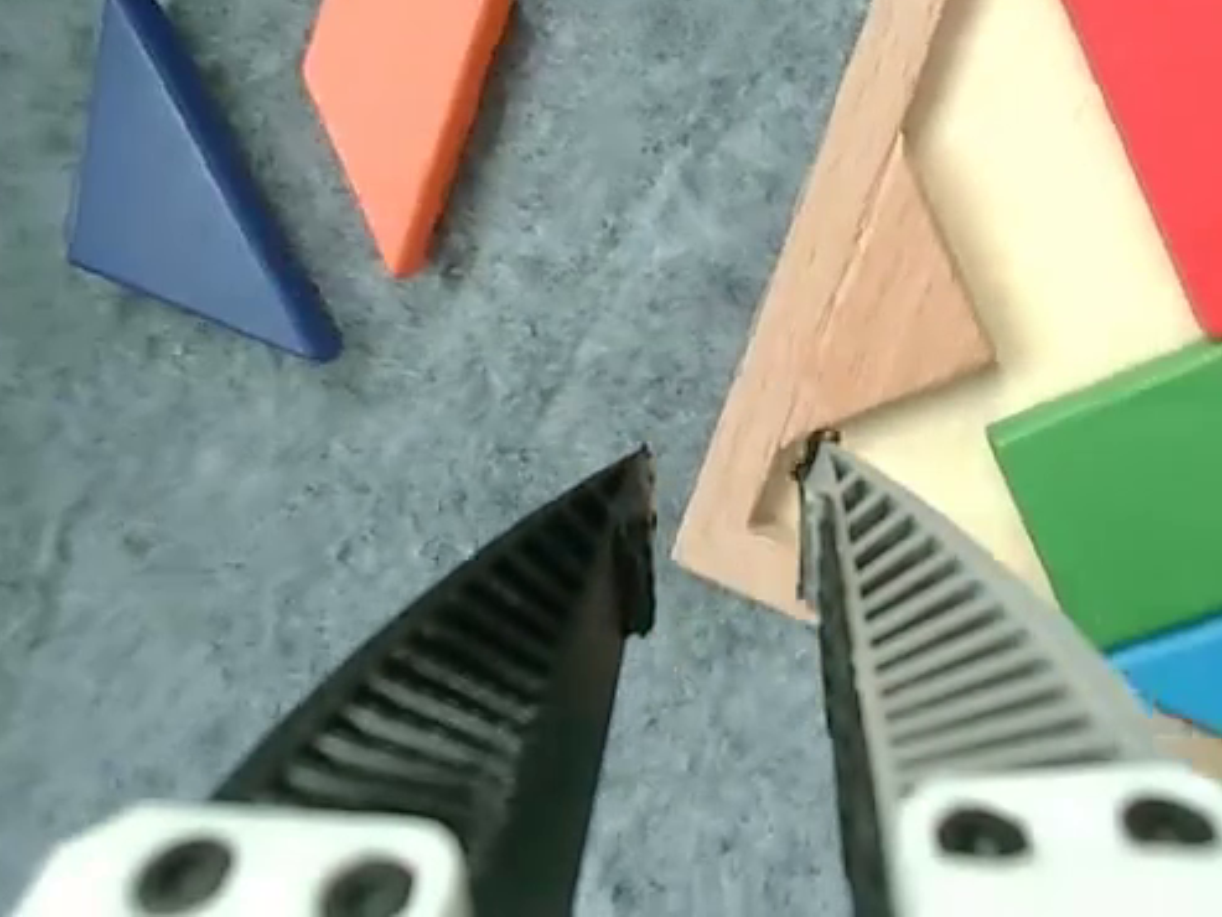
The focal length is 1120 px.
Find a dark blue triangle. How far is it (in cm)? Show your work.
Location: (174, 184)
Edges: (67, 252), (245, 159)
Apparent size = sqrt((245 - 67)^2 + (252 - 159)^2) = 201 px
Actual size ≈ 3.4 cm
Depth = focal length * actual size / apparent size = 1120 * 3.4 / 201 = 18.9 cm
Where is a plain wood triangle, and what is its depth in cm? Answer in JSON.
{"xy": [896, 320], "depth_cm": 16.8}
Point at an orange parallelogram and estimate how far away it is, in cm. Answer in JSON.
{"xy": [412, 11], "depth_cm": 16.8}
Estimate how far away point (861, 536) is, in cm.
11.2
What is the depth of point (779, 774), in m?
0.186
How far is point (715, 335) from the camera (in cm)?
17.7
